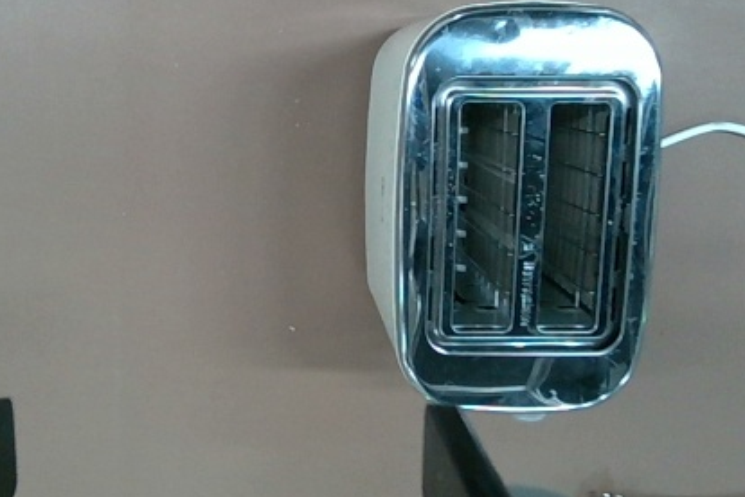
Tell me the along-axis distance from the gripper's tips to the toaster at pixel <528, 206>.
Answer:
approx. 250 mm
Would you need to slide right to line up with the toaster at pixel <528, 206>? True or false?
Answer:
true
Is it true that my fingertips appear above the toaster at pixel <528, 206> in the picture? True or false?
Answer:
false
